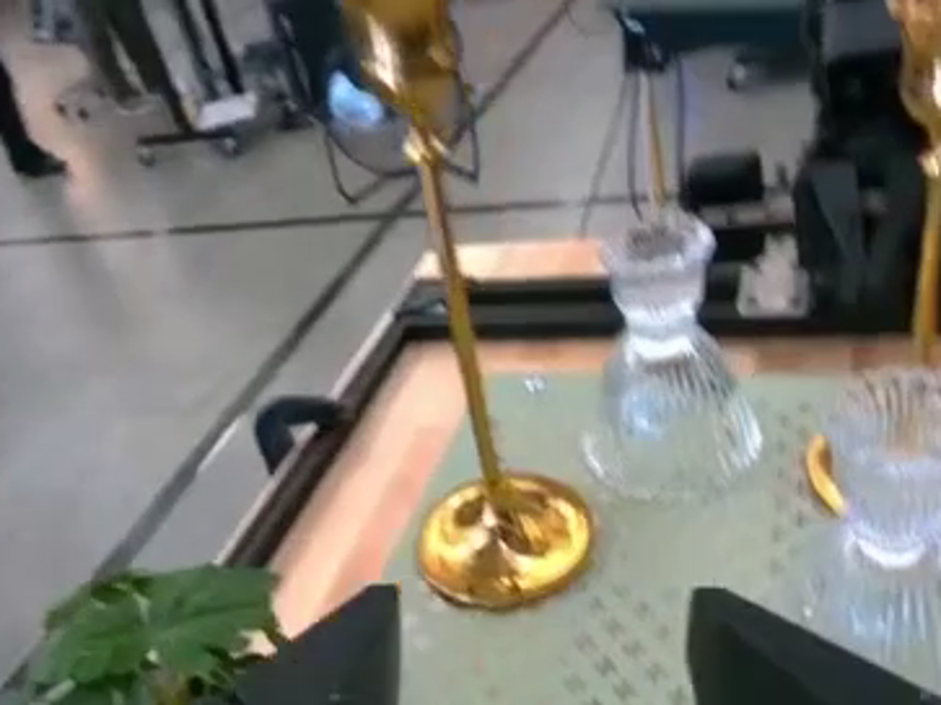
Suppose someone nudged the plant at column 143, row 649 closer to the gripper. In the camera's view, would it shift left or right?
right
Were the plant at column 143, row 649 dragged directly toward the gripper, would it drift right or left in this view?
right
